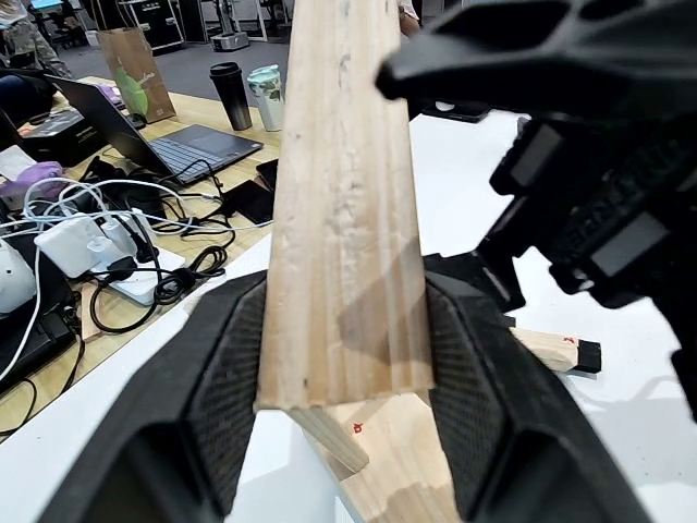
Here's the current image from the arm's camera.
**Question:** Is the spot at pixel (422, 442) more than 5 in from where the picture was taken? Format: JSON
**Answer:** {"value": true}

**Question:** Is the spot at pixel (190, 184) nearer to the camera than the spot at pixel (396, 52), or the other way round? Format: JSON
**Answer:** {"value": "spot at pixel (396, 52)"}

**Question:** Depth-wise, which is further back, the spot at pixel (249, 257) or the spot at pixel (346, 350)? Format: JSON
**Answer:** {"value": "spot at pixel (249, 257)"}

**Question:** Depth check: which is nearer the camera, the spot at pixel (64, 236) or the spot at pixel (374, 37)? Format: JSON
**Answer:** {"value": "spot at pixel (374, 37)"}

